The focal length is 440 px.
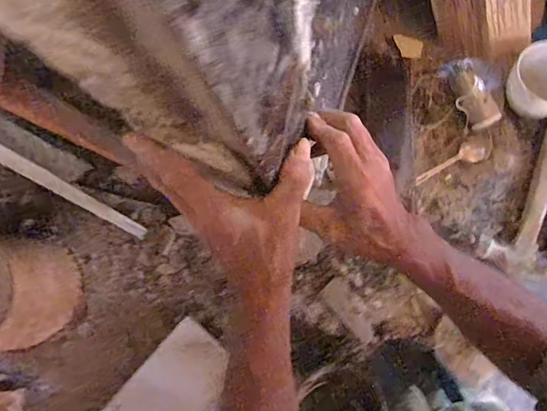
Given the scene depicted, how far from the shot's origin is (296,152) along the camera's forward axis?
0.32 metres

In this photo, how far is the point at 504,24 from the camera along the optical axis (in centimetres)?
53.6

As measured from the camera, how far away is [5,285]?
4.259 ft

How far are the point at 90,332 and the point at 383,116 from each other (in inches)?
44.08

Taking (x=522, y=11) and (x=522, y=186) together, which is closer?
(x=522, y=11)

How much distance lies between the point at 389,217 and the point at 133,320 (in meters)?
1.20

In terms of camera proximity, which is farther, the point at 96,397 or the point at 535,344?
the point at 96,397

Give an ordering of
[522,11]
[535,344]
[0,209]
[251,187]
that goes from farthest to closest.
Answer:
[0,209] → [522,11] → [535,344] → [251,187]

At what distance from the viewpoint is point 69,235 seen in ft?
4.51

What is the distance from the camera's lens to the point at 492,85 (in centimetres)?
61.7

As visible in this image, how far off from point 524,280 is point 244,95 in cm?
53.4

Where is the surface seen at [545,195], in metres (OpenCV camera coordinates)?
(0.391, -0.013, 0.585)

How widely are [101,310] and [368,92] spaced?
3.584ft

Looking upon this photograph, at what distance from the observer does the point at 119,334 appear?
140.3 centimetres

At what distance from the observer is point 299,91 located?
298 millimetres

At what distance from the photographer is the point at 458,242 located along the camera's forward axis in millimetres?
600

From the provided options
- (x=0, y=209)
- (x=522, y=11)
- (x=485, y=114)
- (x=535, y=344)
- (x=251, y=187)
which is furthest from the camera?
(x=0, y=209)

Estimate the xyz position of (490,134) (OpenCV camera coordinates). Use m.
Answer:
(0.329, -0.107, 0.621)

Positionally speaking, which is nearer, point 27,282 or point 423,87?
point 423,87

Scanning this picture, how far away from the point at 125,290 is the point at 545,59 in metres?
1.25

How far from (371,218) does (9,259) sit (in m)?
1.22

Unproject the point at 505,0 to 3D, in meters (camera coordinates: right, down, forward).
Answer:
(0.297, -0.262, 0.505)

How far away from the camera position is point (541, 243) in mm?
580
